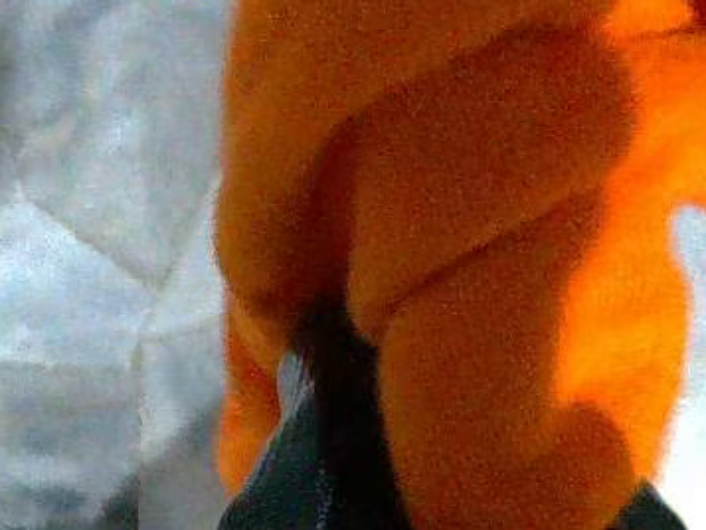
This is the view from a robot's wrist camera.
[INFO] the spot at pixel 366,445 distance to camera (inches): 2.4
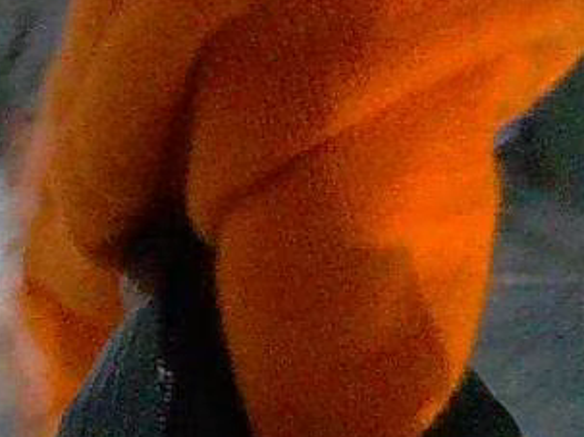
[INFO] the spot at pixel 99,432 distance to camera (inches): 2.4
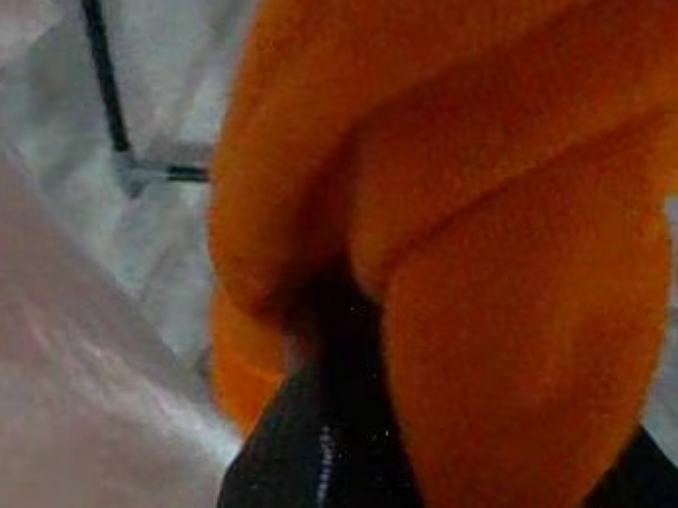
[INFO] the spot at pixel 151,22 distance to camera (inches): 34.4
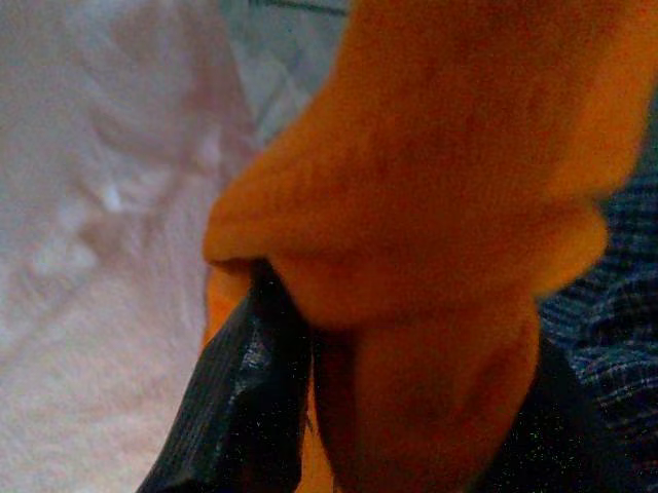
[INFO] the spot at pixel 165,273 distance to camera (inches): 30.7
